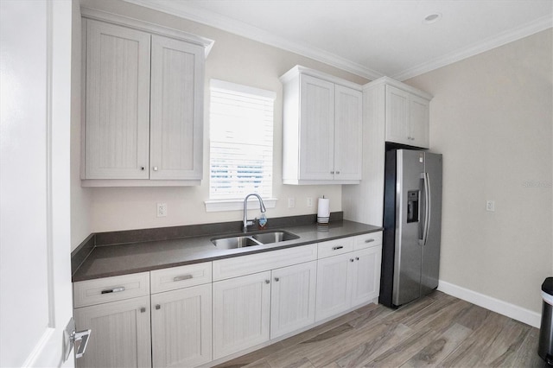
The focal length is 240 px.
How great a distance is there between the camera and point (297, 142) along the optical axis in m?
2.53

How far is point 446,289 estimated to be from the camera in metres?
3.04

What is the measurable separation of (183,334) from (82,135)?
4.89 feet

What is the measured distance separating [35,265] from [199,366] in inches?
64.2

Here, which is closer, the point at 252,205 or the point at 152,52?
the point at 152,52

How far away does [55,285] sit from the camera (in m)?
0.67

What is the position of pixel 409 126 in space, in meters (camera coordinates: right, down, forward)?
(1.61, -0.70, 2.96)

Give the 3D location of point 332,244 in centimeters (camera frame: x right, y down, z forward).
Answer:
(54, 59, 234)

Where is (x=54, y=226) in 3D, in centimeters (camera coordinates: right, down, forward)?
(-60, 12, 66)

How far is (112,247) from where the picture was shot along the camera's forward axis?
74.0 inches

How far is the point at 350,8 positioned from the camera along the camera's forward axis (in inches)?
85.4

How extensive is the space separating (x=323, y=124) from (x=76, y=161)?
7.09 feet

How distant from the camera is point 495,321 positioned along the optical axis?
8.07 ft

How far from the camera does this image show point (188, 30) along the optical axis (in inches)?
87.8

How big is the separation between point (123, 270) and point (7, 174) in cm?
120

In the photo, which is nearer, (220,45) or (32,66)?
(32,66)

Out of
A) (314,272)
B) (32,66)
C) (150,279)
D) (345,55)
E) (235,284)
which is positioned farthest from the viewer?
(345,55)

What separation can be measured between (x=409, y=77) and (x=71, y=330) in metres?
4.14

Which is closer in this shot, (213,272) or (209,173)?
(213,272)

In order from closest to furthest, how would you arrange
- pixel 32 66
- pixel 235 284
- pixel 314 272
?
1. pixel 32 66
2. pixel 235 284
3. pixel 314 272

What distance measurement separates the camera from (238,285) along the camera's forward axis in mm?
1843

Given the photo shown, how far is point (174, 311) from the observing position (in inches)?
63.7

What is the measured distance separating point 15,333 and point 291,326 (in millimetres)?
2008
